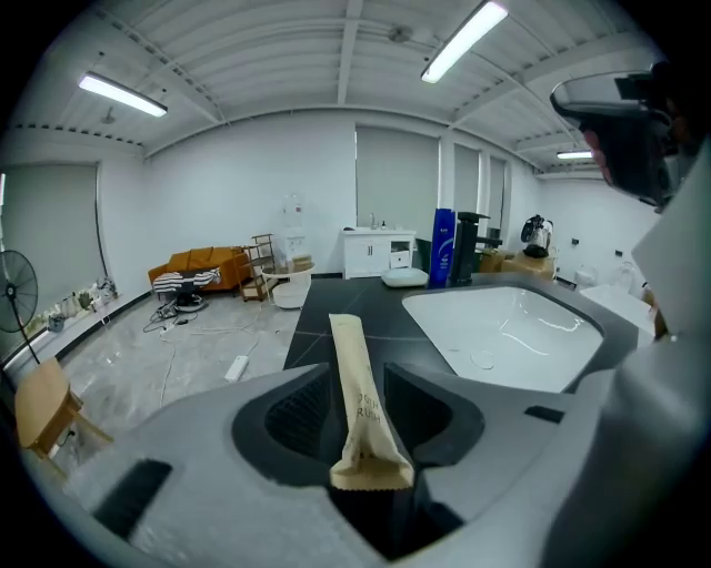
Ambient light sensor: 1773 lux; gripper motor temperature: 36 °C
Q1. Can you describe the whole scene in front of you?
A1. You are looking into a bright room with white walls, a ribbed ceiling and long lights. A tan paper packet is at your gripper, with a dark countertop and a white basin just beyond it. Further back are an orange-brown sofa, a white cabinet and a standing fan.

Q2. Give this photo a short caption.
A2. Paper packet in a gripper by a sink

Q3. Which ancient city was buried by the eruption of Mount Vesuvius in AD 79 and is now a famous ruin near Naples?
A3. Pompeii

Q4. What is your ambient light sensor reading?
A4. My ambient light sensor reads 1773 lux.

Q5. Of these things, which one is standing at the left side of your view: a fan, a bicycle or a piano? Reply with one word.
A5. Fan

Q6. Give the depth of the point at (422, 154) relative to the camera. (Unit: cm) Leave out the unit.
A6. 247

